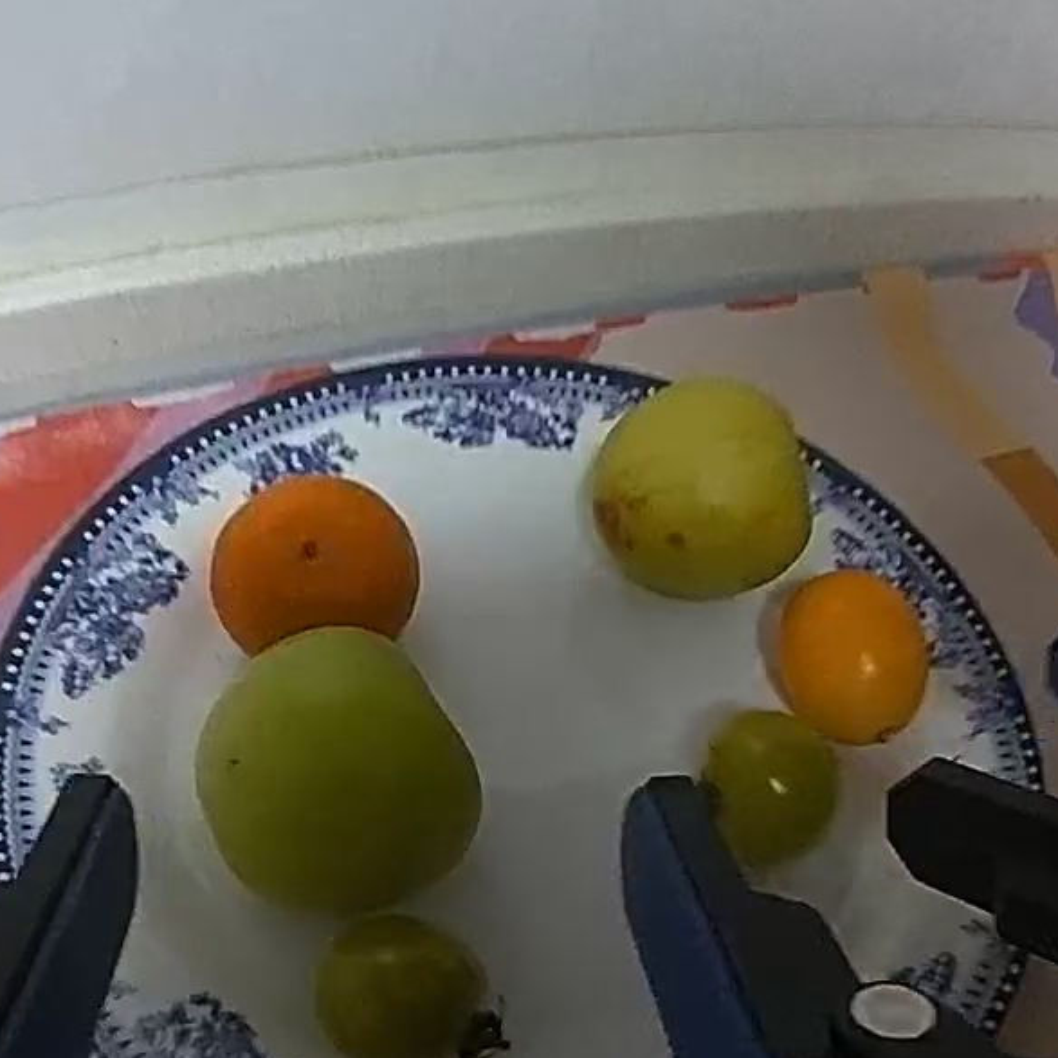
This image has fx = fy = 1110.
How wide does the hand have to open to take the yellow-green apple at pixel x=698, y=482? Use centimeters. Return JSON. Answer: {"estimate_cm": 4.7}
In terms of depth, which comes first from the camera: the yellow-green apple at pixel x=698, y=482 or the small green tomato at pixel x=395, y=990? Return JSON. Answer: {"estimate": "small green tomato"}
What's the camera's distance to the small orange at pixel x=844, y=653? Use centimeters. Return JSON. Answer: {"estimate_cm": 20.3}
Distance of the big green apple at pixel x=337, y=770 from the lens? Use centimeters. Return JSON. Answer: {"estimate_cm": 16.8}
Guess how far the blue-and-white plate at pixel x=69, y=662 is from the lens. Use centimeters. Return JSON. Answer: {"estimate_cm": 21.8}
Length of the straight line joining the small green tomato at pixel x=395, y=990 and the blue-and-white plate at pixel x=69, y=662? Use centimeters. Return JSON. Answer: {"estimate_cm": 9.9}
